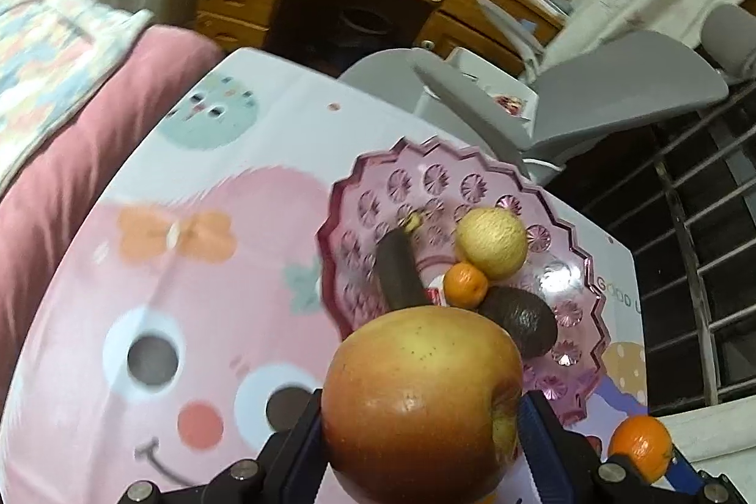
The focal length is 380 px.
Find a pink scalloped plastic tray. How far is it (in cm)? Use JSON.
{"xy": [433, 179], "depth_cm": 33.8}
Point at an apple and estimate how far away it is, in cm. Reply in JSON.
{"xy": [420, 400], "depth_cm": 9.1}
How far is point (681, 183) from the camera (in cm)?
64.9
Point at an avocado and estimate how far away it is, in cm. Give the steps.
Position in the image: (518, 311)
Edges: (492, 287), (551, 348)
Size in pixels = √((551 − 492)² + (348 − 287)²) = 85 px
True size ≈ 7.4 cm
Distance from the camera = focal length × true size / size in pixels = 380 × 7.4 / 85 = 33.1 cm
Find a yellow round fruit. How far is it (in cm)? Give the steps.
Position in the image: (491, 237)
Edges: (463, 217), (523, 263)
Size in pixels = √((523 − 463)² + (263 − 217)²) = 76 px
True size ≈ 6.5 cm
Distance from the camera = focal length × true size / size in pixels = 380 × 6.5 / 76 = 32.5 cm
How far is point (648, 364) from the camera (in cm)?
60.6
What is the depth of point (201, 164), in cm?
28.1
